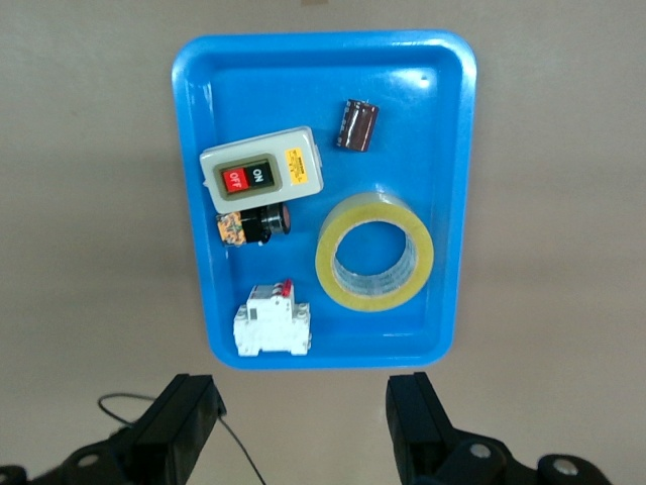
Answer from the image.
<question>The gripper is over the white block-shaped breaker and must go to the tape roll. Which way across the image should it move, left or right?</question>
<answer>right</answer>
<question>If you rescaled a life-size picture of the blue tray @ <240, 86> to the real size of the white block-shaped breaker, would it get smaller?</question>
<answer>yes</answer>
<question>With x counting up from the image's left edge, would assigning the white block-shaped breaker's x to the tape roll by mistake give an x that is too small or too large?</question>
<answer>too small</answer>
<question>If a list named the white block-shaped breaker as the bulky one and the blue tray @ <240, 86> as the compact one, would the list contain an error?</question>
<answer>yes</answer>
